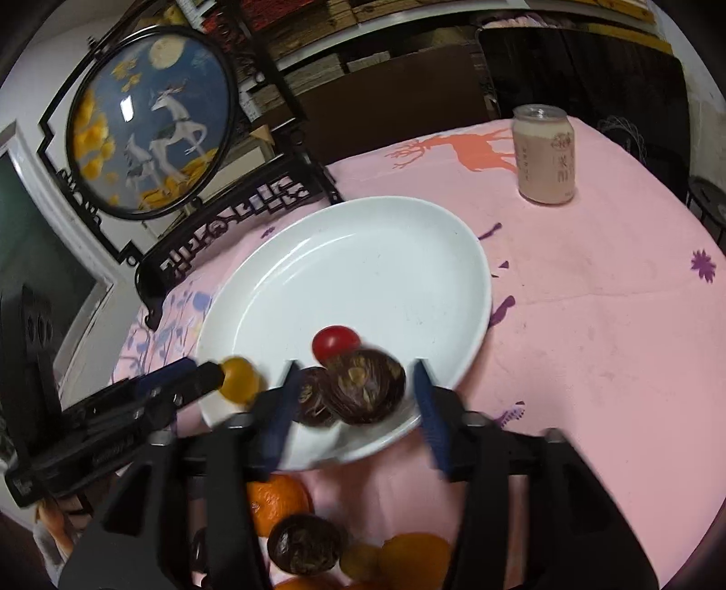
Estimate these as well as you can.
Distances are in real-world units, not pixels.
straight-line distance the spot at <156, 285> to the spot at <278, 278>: 12.1 inches
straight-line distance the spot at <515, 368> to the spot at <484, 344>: 1.1 inches
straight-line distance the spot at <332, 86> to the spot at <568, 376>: 42.5 inches
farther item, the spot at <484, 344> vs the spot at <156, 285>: the spot at <156, 285>
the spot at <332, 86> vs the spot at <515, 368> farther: the spot at <332, 86>
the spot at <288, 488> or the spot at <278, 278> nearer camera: the spot at <288, 488>
